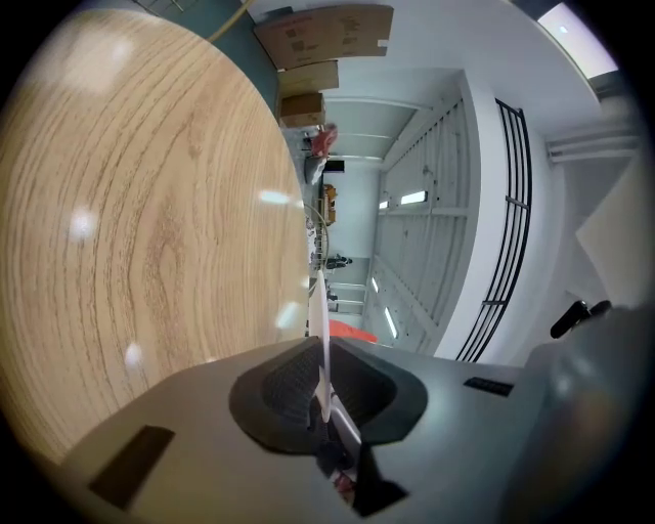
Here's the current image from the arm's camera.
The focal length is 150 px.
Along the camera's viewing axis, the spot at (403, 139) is 120.8 in out.
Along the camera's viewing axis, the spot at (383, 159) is 186.1 in out.
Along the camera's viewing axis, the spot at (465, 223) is 65.0 in out.
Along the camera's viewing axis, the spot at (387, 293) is 175.4 in out.
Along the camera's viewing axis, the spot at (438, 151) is 80.9 in out.
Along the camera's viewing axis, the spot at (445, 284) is 80.0 in out.
